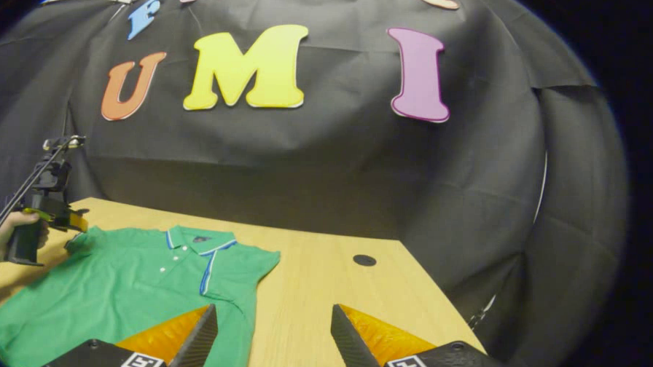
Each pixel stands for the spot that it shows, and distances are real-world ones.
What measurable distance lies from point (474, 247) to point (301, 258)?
19.23 inches

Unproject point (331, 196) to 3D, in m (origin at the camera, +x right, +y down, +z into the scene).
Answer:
(0.014, 0.035, 0.573)

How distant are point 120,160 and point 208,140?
358 mm

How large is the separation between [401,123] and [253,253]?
466mm

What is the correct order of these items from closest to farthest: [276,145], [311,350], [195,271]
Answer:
[311,350]
[195,271]
[276,145]

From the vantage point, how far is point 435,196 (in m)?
0.560

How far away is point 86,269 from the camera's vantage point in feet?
0.697

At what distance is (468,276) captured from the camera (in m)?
0.544

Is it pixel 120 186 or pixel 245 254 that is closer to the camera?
pixel 245 254

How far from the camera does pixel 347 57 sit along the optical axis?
502 mm

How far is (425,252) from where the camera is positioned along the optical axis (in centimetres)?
58.4

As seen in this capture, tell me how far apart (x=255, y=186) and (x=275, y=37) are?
474 millimetres

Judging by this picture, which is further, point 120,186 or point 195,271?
point 120,186

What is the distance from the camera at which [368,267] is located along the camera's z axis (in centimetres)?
45.4

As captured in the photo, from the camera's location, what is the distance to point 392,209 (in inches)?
23.08

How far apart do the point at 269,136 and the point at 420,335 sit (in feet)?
1.771

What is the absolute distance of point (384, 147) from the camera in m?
0.531

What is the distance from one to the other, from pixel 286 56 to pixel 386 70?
0.822 ft

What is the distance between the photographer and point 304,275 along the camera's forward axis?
392 mm

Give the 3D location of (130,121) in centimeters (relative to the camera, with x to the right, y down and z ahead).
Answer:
(-60.4, -25.4, 52.7)

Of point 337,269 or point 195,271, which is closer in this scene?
point 195,271

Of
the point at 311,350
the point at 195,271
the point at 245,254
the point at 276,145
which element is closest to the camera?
the point at 311,350

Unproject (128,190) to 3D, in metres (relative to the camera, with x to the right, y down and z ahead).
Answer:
(-0.636, 0.006, 0.556)
